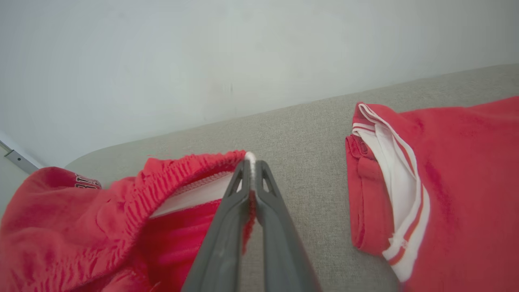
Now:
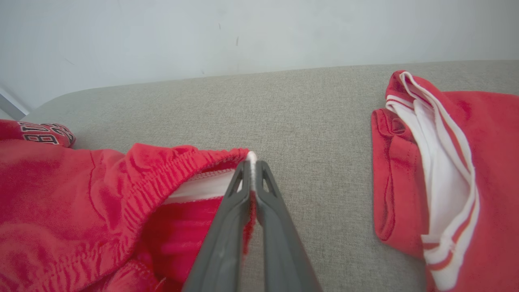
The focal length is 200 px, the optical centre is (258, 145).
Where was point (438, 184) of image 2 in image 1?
[396, 193]
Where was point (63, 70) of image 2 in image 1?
[83, 133]
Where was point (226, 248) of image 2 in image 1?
on the gripper
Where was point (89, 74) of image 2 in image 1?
[105, 134]
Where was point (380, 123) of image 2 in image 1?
[352, 147]
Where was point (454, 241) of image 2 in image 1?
[406, 239]
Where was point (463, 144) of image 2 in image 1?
[411, 157]
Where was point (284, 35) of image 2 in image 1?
[271, 79]
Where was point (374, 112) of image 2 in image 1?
[346, 138]
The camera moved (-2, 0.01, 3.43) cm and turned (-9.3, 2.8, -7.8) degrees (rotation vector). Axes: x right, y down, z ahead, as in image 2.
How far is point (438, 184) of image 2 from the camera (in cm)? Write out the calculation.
Match in image 1: (396, 193)
Lens distortion: too large to triangulate
Depth by eye ≈ 11.7 cm
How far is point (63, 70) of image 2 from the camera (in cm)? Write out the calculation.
Match in image 1: (83, 133)
Lens distortion: too large to triangulate
Depth by eye ≈ 61.5 cm
